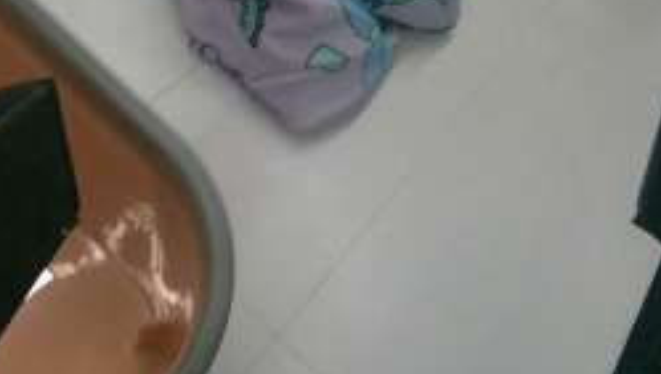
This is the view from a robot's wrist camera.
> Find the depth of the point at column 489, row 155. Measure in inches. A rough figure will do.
Around 10 in.
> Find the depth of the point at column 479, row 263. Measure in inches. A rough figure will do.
Around 9 in.
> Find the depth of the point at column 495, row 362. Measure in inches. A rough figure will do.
Around 8 in.
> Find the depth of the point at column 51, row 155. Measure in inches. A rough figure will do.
Around 3 in.
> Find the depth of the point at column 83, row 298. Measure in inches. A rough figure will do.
Around 7 in.
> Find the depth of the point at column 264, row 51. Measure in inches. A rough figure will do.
Around 8 in.
